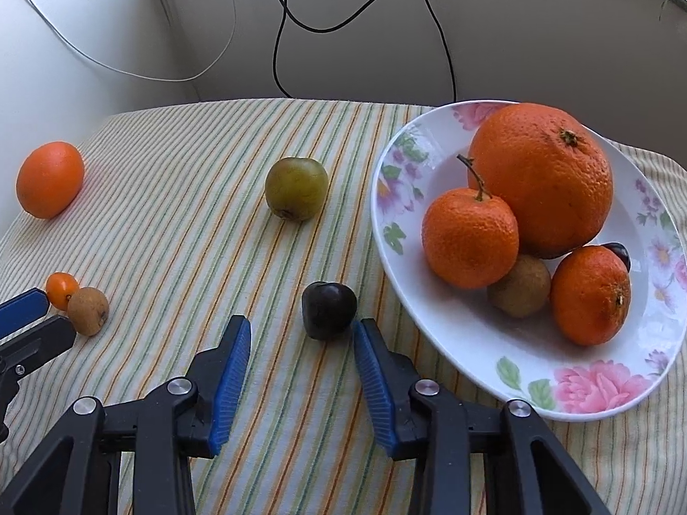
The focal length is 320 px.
Which way the dark plum moves to reach the plate at <527, 385>, left or right in the image: right.
the depth move for the dark plum to reach the plate at <527, 385>, relative to the camera, is closer
